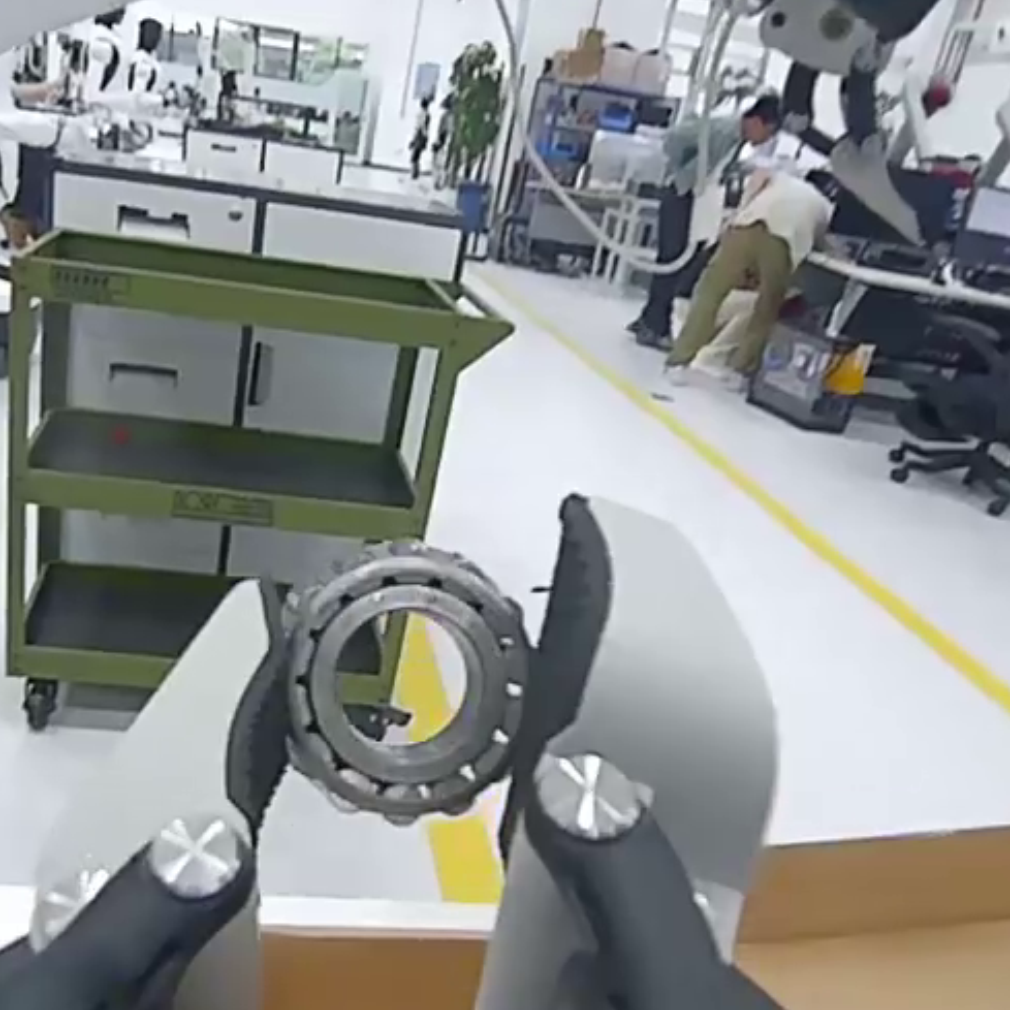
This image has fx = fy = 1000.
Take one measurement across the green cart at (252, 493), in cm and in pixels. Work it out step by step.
True size ≈ 62.9 cm
Edge pixels: (8, 476), (428, 506)
Size in pixels = √((428 − 8)² + (506 − 476)²) = 421 px
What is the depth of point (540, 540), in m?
2.616
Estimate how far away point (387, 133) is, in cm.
546.8
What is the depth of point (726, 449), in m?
3.632
